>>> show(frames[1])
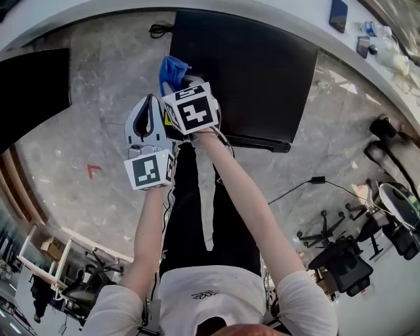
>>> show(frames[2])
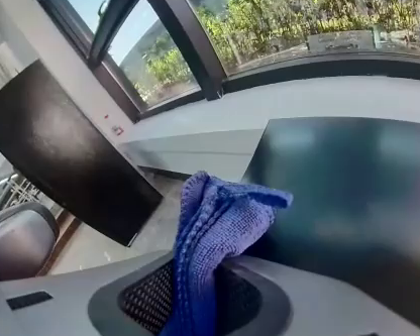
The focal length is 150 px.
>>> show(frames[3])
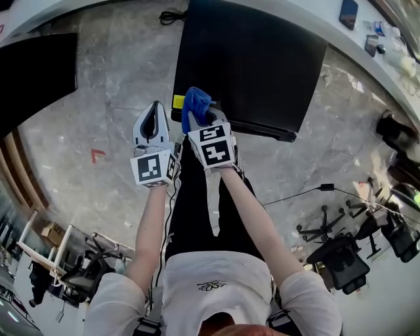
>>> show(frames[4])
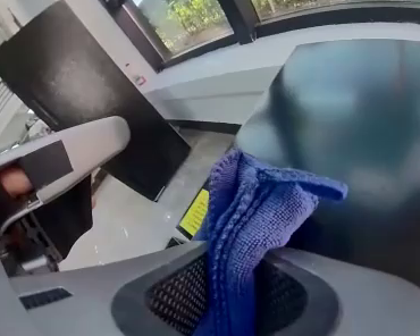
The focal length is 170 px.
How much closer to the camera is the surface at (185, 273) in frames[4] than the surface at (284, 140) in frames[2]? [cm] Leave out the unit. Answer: 9.7
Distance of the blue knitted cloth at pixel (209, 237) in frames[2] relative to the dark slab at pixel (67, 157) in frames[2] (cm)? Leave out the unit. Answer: 82.5
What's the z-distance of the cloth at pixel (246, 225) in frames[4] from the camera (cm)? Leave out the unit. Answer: 8.4
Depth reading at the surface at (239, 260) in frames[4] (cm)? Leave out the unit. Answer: 8.3
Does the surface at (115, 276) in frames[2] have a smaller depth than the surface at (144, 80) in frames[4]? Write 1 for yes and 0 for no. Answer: 1
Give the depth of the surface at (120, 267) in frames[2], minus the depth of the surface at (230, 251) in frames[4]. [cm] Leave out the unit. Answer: -2.4
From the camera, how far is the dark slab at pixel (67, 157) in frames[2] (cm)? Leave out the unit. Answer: 55.3
